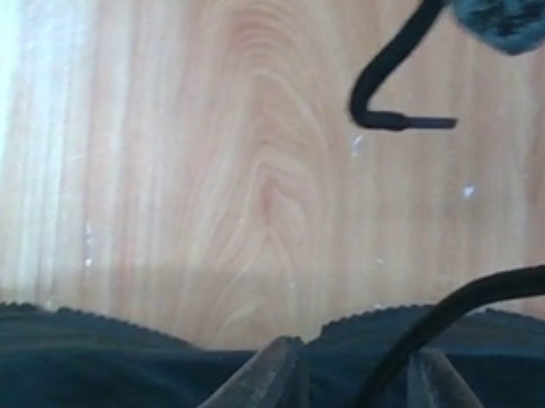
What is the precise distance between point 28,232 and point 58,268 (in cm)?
1.4

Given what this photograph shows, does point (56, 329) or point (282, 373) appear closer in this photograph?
point (282, 373)

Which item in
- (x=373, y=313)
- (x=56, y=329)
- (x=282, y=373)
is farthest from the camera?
(x=373, y=313)

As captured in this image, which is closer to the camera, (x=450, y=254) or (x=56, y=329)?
(x=56, y=329)

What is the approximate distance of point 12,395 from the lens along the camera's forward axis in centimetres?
19.6

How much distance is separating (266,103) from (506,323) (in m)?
0.102

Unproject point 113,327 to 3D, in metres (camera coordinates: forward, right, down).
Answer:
(0.253, -0.045, 0.036)

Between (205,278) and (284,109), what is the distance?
0.058 metres

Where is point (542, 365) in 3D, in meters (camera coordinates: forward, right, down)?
(0.239, 0.079, 0.047)

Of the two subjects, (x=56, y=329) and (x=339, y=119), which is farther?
(x=339, y=119)

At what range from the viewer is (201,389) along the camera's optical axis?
0.668ft

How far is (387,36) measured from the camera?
0.893ft

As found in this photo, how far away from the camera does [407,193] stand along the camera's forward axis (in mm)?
274

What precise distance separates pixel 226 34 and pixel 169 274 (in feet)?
0.249

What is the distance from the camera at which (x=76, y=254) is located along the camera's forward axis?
0.268 meters

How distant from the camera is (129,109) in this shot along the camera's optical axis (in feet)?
0.880

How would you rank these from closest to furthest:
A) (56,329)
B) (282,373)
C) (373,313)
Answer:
(282,373), (56,329), (373,313)

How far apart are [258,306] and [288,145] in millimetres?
52

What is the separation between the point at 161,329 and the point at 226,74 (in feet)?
0.268

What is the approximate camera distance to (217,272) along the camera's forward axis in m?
0.271

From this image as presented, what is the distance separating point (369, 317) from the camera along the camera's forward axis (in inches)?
10.39

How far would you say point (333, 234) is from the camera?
0.895 feet

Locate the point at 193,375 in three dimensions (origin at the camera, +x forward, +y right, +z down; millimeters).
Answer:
(210, -19, 42)
